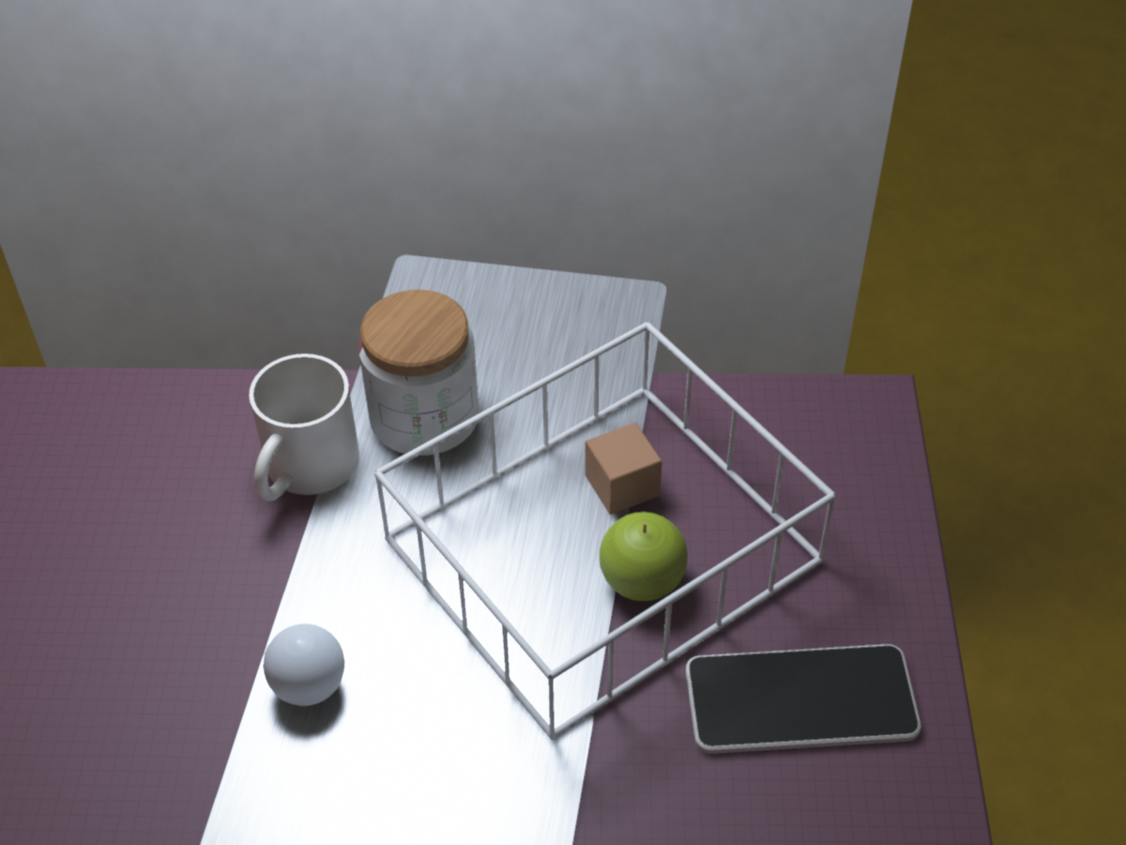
the phone at [801, 699] depth from viewpoint: 1.11 m
the cube at [622, 468] depth: 1.20 m
camera-to-spot at [89, 361] distance: 1.77 m
3D dist the mug at [308, 445] to the ball at [304, 664]: 0.19 m
the mug at [308, 445] depth value: 1.20 m
